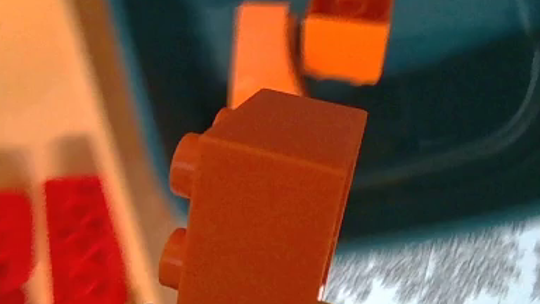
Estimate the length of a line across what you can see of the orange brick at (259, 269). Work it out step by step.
Actual size: about 1.8 cm
Edge pixels: (184, 250), (321, 285)
Size in pixels = sqrt((321 - 184)^2 + (285 - 250)^2) = 141 px
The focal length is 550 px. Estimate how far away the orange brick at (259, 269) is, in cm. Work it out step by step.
Distance = focal length * actual size / size in pixels = 550 * 1.8 / 141 = 7.0 cm
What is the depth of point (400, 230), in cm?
17.9
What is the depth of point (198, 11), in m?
0.251
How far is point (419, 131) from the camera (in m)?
0.231
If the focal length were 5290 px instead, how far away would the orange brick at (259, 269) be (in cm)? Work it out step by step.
Distance = focal length * actual size / size in pixels = 5290 * 1.8 / 141 = 67.5 cm
